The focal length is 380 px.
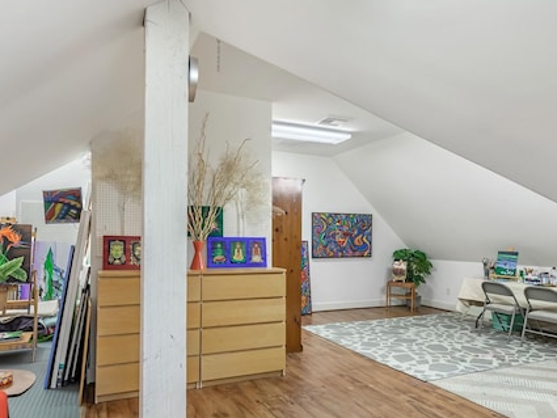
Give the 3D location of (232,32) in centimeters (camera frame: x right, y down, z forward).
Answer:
(-26, -100, 225)

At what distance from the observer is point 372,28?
1.57 metres

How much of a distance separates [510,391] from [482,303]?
2.54 metres

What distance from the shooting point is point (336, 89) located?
2268 mm

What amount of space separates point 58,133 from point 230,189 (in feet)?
5.25

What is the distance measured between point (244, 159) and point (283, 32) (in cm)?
219

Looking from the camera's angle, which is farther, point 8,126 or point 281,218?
point 281,218

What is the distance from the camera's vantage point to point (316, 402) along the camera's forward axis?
119 inches

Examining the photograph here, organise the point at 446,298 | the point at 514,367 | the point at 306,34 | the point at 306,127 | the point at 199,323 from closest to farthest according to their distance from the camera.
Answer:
the point at 306,34 → the point at 199,323 → the point at 514,367 → the point at 306,127 → the point at 446,298

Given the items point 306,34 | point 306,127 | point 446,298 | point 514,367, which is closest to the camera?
point 306,34

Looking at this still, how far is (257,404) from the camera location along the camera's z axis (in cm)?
297

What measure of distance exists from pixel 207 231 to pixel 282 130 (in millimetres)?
2028

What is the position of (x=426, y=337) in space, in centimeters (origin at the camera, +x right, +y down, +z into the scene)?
(194, 170, 504)

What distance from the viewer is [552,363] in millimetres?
4081

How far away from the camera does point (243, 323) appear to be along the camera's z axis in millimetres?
3448

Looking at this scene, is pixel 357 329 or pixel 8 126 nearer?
pixel 8 126

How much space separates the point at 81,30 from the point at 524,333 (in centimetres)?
605

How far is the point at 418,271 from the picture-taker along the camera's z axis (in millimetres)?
6944

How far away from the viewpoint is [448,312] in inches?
266

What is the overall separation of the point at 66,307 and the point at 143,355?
6.21ft

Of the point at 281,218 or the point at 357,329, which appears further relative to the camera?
the point at 357,329

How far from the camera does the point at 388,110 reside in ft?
7.01

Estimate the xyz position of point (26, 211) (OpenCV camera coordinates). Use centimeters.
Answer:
(-379, 5, 568)
